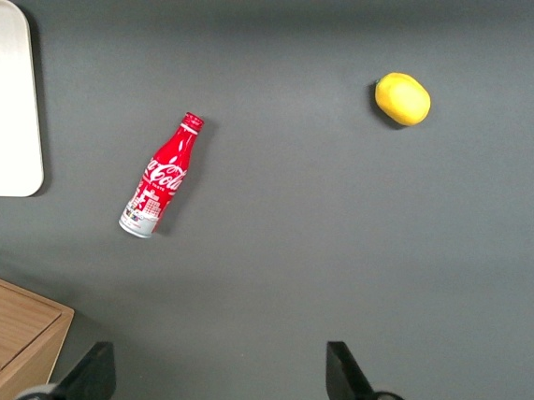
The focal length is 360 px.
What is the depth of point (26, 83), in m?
0.51
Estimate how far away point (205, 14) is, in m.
0.49
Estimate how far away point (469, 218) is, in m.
0.56
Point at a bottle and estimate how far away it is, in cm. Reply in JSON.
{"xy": [165, 173], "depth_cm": 48.1}
